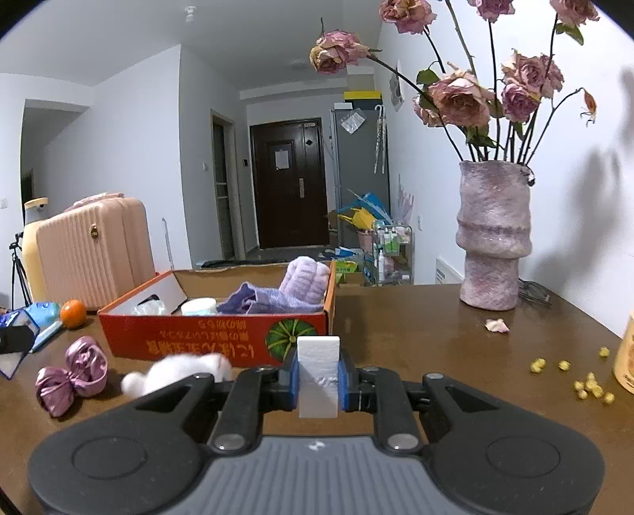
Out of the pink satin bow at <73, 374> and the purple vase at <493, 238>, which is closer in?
pink satin bow
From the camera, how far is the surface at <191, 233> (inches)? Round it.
109
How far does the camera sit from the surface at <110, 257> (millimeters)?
473
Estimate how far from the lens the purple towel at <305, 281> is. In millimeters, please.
420
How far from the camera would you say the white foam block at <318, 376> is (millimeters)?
116
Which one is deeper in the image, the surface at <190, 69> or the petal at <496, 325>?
surface at <190, 69>
